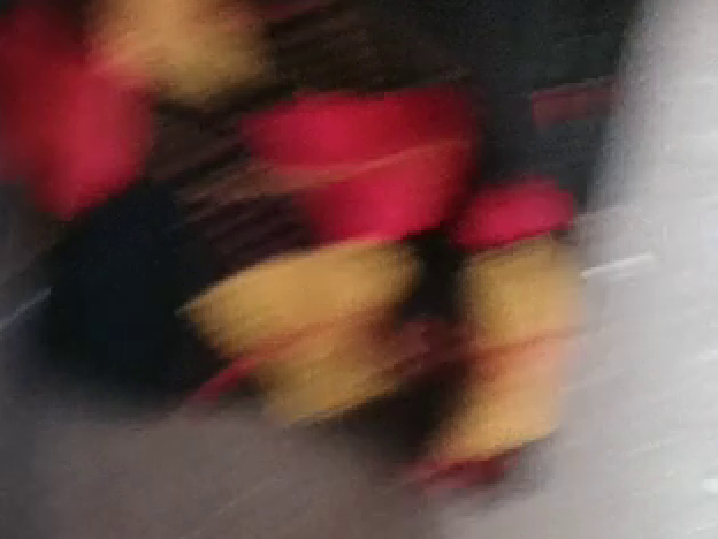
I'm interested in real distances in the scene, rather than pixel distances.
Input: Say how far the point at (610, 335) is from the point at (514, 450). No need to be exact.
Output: ~3 centimetres
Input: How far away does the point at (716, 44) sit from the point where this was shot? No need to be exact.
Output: ~16 centimetres
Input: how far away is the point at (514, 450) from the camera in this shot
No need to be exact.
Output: ~15 centimetres
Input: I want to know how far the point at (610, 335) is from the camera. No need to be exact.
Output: ~15 centimetres
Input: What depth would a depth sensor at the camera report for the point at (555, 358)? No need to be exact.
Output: ~15 centimetres
